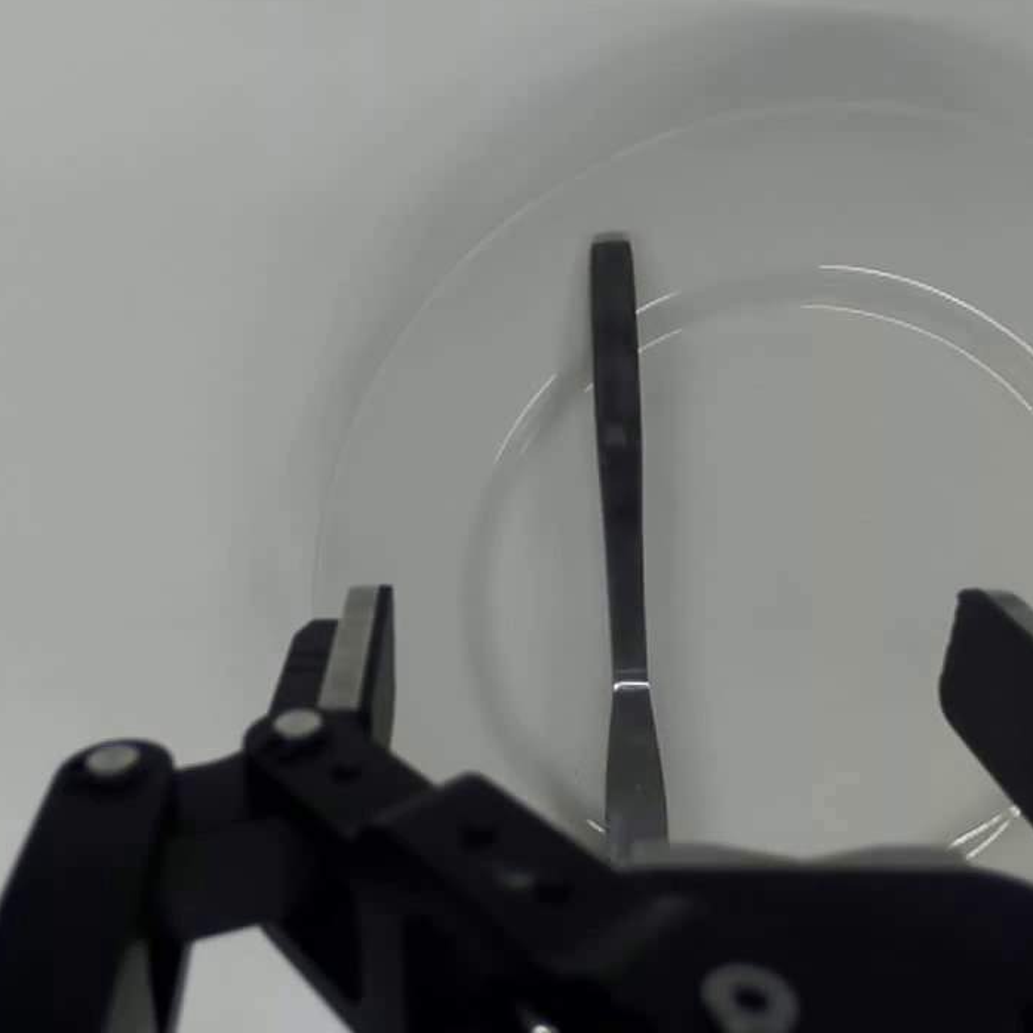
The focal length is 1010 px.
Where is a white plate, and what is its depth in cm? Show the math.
Location: (964, 400)
Endpoints: (635, 144), (960, 844)
Apparent size = sqrt((960 - 635)**2 + (844 - 144)**2) = 772 px
Actual size ~ 21.1 cm
Distance from the camera = focal length * actual size / apparent size = 1010 * 21.1 / 772 = 27.6 cm
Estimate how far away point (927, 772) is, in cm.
28.2
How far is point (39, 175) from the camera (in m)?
0.281
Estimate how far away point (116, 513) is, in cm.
29.4
